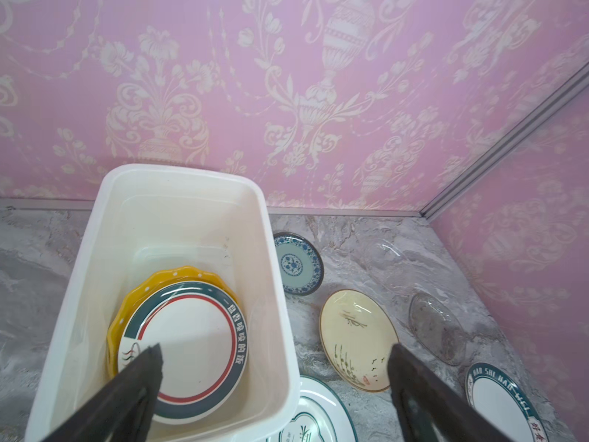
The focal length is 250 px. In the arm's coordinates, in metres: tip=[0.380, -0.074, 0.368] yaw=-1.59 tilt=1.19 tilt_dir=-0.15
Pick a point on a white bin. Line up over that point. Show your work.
White bin: pixel (92, 245)
Where the gripper would land: (199, 415)
Offset right in the image ≈ -0.157 m
Offset up in the image ≈ 0.139 m
Image right, in the arm's axes = (cos(yaw), sin(yaw)) = (cos(-1.59), sin(-1.59)) = (-0.019, -1.000)
Image up, in the arm's axes = (-sin(yaw), cos(yaw)) = (1.000, -0.019)
Move = offset right * image right + offset up * image up = -0.157 * (-0.019, -1.000) + 0.139 * (1.000, -0.019) = (0.142, 0.154) m
Target = tip + move = (0.380, -0.074) + (0.142, 0.154) = (0.522, 0.080) m
Length of the move = sqrt(0.142^2 + 0.154^2) = 0.209 m
Lined up before the move (within 0.02 m)? 0.209 >= 0.02, so no
